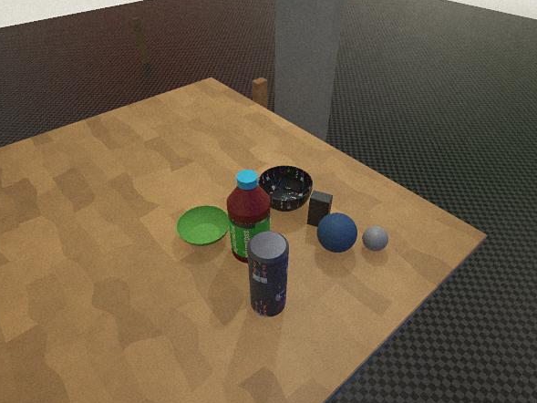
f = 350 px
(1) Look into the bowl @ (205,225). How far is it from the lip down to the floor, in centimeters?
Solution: Roughly 2.6 cm
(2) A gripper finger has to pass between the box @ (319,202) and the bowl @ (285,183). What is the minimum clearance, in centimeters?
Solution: Roughly 1.1 cm
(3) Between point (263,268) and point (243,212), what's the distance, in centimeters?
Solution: Roughly 10.7 cm
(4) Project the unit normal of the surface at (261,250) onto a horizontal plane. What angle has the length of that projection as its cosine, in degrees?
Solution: Roughly 90°
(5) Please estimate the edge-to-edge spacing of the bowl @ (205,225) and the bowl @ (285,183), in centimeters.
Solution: Roughly 7.2 cm
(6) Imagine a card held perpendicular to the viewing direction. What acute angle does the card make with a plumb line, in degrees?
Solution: Roughly 43°
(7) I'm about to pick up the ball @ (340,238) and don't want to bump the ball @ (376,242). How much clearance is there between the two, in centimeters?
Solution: Roughly 1.2 cm
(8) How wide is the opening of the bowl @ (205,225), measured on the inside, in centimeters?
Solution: Roughly 9.0 cm
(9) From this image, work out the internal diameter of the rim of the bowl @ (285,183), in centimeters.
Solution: Roughly 9.9 cm
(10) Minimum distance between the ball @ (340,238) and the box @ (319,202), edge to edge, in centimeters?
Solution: Roughly 0.6 cm
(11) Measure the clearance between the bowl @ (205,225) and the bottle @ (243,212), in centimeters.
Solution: Roughly 0.9 cm
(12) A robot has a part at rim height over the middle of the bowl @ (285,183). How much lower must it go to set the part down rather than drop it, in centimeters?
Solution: Roughly 4.2 cm
